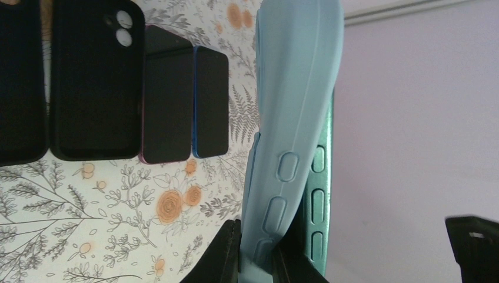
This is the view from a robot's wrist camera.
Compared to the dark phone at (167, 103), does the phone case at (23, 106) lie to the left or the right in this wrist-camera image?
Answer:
left
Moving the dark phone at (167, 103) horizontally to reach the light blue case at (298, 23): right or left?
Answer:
right
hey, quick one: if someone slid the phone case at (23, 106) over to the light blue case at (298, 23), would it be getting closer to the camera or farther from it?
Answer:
closer
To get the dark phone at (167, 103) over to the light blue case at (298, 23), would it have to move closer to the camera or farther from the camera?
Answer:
closer
